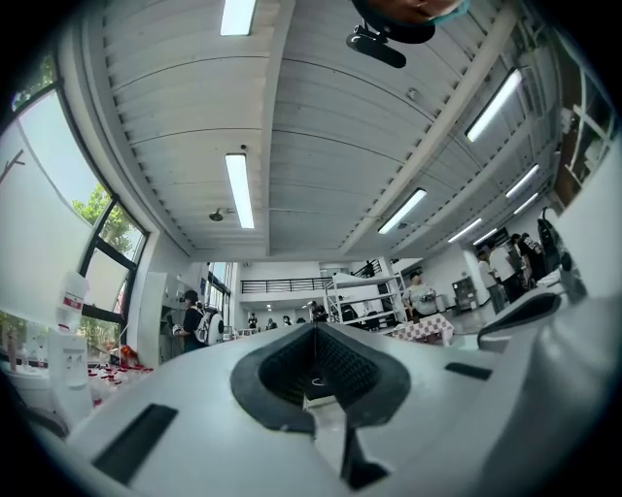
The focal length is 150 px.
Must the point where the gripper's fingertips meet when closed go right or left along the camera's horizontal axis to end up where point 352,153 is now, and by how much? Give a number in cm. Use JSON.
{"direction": "right", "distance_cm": 50.6}

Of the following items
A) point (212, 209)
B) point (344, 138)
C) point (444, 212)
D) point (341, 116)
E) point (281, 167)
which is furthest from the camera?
point (444, 212)

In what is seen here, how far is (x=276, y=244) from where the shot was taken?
3383 millimetres

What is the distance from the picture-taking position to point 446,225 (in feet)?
10.877

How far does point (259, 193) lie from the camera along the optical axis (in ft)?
6.676

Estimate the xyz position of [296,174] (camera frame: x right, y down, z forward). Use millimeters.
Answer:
(-210, -1039, 1846)

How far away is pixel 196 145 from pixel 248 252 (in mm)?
2480

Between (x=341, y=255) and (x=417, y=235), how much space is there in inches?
86.93

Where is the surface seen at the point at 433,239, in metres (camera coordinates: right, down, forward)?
(3.980, -0.368, 3.975)

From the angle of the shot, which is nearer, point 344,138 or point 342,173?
point 344,138

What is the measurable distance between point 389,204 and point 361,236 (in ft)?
3.332

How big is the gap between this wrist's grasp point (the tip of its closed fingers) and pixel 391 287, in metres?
4.431

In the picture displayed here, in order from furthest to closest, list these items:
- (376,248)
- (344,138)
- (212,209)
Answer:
(376,248) > (212,209) > (344,138)

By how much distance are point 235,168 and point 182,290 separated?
2.228m

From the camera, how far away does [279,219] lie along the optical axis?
8.664 ft

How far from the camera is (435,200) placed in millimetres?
2511

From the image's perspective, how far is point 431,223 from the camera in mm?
3092

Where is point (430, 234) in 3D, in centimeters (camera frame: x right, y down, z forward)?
(351.6, -48.1, 366.9)

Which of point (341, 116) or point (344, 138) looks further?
point (344, 138)

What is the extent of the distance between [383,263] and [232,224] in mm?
4160

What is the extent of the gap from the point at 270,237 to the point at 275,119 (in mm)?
2255

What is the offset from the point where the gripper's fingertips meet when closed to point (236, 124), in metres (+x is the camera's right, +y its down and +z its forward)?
(-0.795, -1.366, 1.028)

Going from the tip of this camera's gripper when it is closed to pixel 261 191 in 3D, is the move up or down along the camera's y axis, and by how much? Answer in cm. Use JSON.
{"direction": "up", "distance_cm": 82.5}

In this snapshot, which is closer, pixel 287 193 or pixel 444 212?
pixel 287 193

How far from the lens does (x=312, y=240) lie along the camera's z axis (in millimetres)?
3444

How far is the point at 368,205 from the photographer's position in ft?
8.419

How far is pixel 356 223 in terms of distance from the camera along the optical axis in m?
3.052
